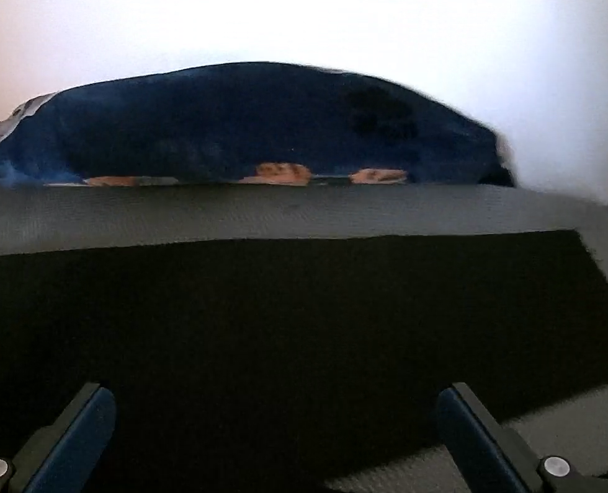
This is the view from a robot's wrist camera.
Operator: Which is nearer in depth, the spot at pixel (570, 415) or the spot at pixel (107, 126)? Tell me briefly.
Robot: It looks like the spot at pixel (570, 415) is nearer.
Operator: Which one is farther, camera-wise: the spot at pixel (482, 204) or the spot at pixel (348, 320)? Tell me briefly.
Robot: It's the spot at pixel (482, 204).
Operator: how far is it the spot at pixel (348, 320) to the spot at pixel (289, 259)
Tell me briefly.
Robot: Around 7.5 cm.
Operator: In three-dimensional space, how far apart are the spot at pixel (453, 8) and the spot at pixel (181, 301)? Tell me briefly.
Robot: Somewhere around 40.0 cm.
